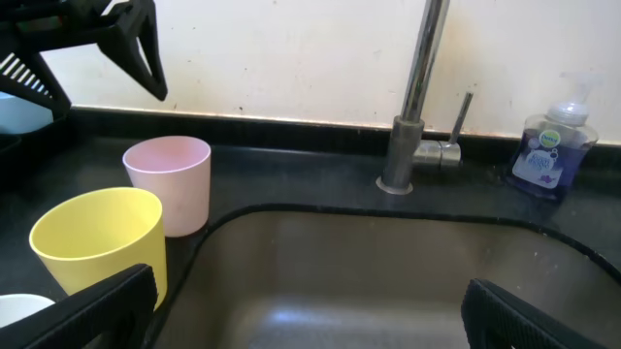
Moving the gripper left: does that take it away from the faucet?
[A] Yes
[B] No
A

In the image, which vertical direction moves the gripper toward the white cup located at (20, 305)?
[A] up
[B] down
B

I'm trying to figure out which is farther from the gripper's fingertips, the pink cup located at (167, 161) or the yellow cup located at (98, 234). Which is it?
[A] the pink cup
[B] the yellow cup
A

When the white cup located at (20, 305) is moved over to the faucet, does it end up farther from the camera or closer to it?
[A] closer
[B] farther
B

